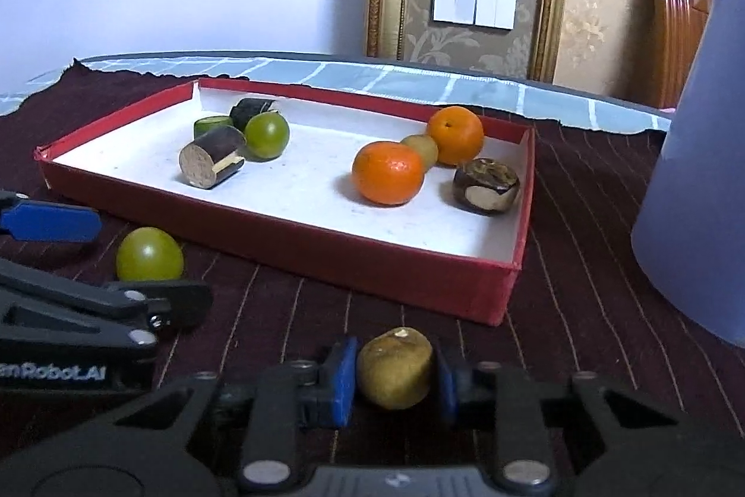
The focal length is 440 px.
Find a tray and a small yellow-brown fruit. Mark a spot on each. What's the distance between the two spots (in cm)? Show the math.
Tray: pixel (412, 271), depth ~ 18.3 cm
Small yellow-brown fruit: pixel (395, 367), depth ~ 12.7 cm
Offset in the image plane ~ 2.5 cm
Depth offset = 18.3 - 12.7 = 5.6 cm
Straight-line distance = sqrt(offset in the image plane**2 + depth offset**2) = sqrt(2.5**2 + 5.6**2) = 6.1 cm
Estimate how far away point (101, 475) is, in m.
0.047
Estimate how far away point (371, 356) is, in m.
0.130
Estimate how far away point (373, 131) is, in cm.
35.6
